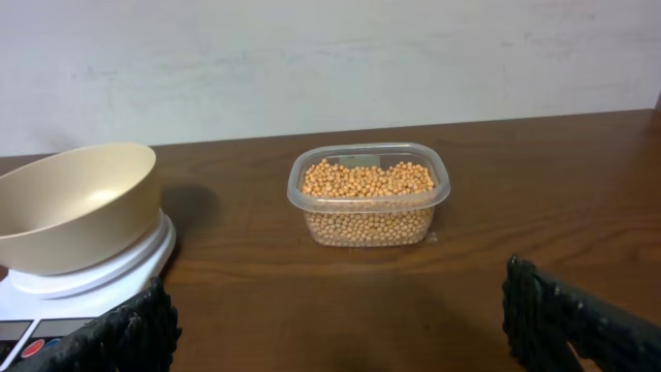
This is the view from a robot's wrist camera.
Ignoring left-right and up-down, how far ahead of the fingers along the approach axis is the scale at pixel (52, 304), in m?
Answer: 0.150
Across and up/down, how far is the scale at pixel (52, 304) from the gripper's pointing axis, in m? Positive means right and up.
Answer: (-0.245, -0.147)
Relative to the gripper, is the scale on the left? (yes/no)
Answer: yes
